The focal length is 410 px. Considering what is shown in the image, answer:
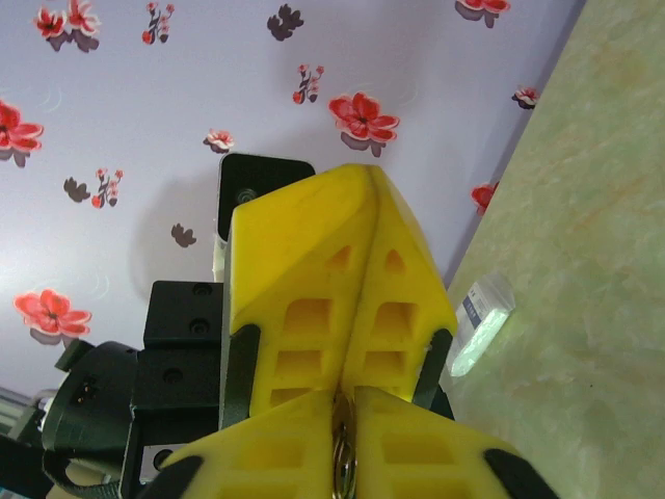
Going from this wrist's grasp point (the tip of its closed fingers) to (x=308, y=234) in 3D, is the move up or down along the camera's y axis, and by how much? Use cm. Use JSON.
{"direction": "up", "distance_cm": 3.9}

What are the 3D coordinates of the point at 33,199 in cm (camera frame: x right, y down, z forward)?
(-48.3, -8.2, 64.1)

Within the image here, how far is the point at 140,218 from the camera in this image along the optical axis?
0.653 metres

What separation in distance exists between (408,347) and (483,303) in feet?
1.291

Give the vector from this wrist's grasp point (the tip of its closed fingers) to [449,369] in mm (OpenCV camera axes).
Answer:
(135, 107, 391)

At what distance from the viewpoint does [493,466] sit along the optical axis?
60mm

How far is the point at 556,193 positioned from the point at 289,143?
0.397 m

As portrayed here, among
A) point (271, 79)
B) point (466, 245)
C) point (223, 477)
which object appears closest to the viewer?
point (223, 477)

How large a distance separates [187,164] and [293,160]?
1.726 ft

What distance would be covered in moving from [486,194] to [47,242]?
729 mm

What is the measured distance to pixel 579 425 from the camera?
297 mm

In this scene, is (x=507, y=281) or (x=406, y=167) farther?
(x=406, y=167)

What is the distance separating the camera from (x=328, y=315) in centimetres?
8.4

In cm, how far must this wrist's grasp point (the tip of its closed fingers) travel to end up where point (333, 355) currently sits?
1.5

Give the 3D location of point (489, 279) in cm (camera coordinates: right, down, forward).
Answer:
(18.6, 3.5, 48.6)

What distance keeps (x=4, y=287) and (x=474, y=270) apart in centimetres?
74.0

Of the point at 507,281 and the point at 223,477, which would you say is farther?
the point at 507,281

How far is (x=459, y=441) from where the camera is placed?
0.220 ft

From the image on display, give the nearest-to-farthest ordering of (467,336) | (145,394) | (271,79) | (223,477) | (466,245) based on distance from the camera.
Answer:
1. (223,477)
2. (145,394)
3. (467,336)
4. (271,79)
5. (466,245)

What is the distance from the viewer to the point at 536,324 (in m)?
0.389

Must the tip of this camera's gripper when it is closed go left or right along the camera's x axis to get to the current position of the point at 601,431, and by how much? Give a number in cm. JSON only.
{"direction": "right", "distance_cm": 18.3}

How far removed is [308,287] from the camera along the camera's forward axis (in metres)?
0.078

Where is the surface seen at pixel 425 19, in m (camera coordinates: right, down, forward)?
(0.145, -0.372, 0.647)

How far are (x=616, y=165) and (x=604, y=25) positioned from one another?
25.2 centimetres

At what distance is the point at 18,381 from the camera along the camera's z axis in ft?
2.207

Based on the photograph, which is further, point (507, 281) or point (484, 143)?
point (484, 143)

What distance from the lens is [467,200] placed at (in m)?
0.682
